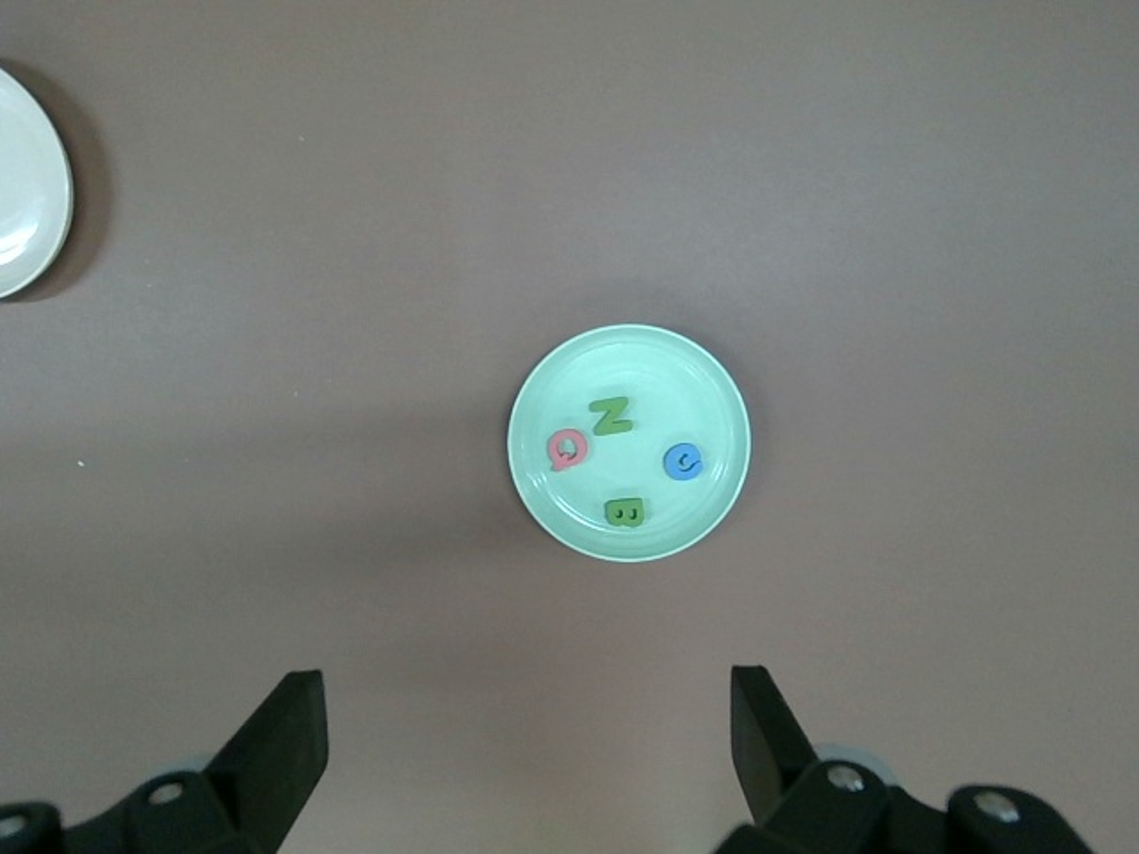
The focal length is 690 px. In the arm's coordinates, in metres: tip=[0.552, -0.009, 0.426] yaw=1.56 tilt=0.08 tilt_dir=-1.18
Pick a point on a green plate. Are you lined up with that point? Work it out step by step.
Green plate: at (630, 435)
Spot straight below the gripper: (592, 426)
Offset right in the image ~ 0.032 m
Offset up in the image ~ -0.008 m
Image right, in the arm's axes = (cos(yaw), sin(yaw)) = (cos(1.56), sin(1.56)) = (0.011, 1.000)
Image up, in the arm's axes = (-sin(yaw), cos(yaw)) = (-1.000, 0.011)
Move = offset right * image right + offset up * image up = 0.032 * (0.011, 1.000) + (-0.008) * (-1.000, 0.011) = (0.008, 0.032) m
New position = tip + move = (0.552, -0.009) + (0.008, 0.032) = (0.560, 0.023) m
Length of the move = sqrt(0.008**2 + 0.032**2) = 0.033 m
Lined up (within 0.02 m)? 0.033 >= 0.02, so no
